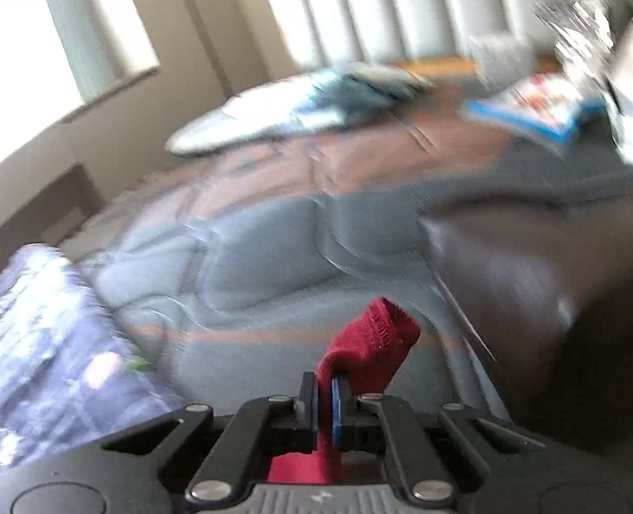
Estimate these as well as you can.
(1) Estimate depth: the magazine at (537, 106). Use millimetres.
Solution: approximately 495 mm
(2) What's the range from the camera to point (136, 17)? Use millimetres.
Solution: approximately 1300 mm
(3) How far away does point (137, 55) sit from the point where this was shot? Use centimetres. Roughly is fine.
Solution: approximately 146 cm
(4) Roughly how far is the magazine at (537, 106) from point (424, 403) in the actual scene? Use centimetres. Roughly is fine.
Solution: approximately 52 cm
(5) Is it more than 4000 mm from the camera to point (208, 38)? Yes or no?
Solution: no
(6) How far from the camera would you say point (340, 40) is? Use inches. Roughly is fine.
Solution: approximately 45 in
